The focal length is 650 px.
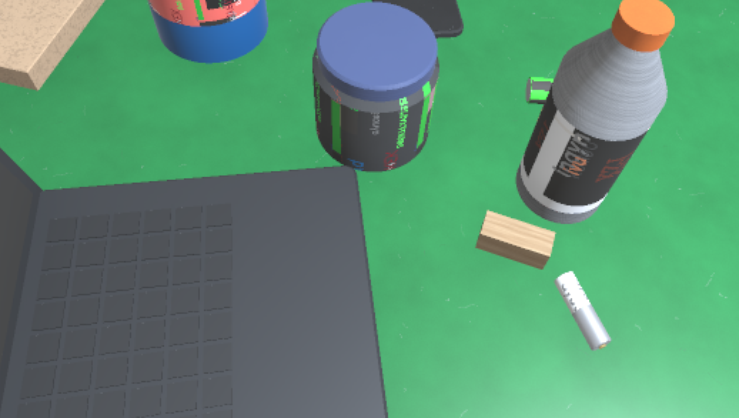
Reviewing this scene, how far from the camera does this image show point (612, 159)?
0.386 meters

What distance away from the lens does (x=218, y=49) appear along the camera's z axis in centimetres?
51.0

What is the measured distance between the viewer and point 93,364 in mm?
391

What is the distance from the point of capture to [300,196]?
44.9 centimetres

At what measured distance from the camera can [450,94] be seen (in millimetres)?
514

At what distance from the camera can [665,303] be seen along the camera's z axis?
43.0 cm

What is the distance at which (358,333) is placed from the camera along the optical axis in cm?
40.3

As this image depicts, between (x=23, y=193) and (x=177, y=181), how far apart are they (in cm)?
8.9

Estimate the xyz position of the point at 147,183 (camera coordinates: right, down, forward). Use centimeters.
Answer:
(-14.7, -1.8, 45.1)

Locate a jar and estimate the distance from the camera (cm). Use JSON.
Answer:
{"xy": [374, 86], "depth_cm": 39.3}

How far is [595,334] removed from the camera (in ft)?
1.324

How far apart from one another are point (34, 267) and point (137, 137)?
114 millimetres

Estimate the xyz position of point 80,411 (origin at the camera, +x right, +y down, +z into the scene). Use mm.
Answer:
(-155, 108, 378)

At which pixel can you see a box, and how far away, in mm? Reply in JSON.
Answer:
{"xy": [10, 19], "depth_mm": 508}

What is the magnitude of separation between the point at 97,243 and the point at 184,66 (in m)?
0.163
